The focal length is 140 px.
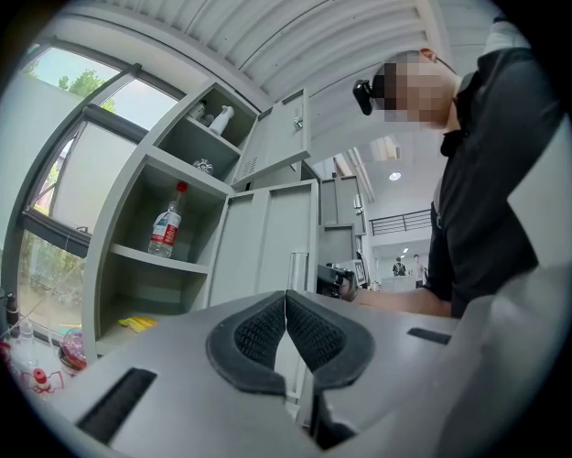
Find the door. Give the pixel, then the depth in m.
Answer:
(267, 242), 0.292 m

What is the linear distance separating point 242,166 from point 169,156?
221 mm

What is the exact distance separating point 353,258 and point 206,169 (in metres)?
0.561

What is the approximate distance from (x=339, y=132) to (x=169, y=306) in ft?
7.084

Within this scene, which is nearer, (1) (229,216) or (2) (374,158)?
(1) (229,216)

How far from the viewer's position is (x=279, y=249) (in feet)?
0.897

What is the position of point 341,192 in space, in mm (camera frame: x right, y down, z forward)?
(368, -239, 859)

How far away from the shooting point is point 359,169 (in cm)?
454.7

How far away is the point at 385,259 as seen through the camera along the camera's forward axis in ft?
17.235

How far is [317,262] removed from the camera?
0.772 feet

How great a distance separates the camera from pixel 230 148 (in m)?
0.473

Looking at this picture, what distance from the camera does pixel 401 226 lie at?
5.057 metres

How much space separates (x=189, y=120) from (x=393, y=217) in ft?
23.420

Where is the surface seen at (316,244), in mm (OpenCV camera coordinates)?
(53, 27, 241)

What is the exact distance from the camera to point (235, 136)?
61.5 centimetres

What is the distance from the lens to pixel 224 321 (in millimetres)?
64

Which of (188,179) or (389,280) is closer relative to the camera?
(188,179)

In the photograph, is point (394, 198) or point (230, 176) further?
point (394, 198)
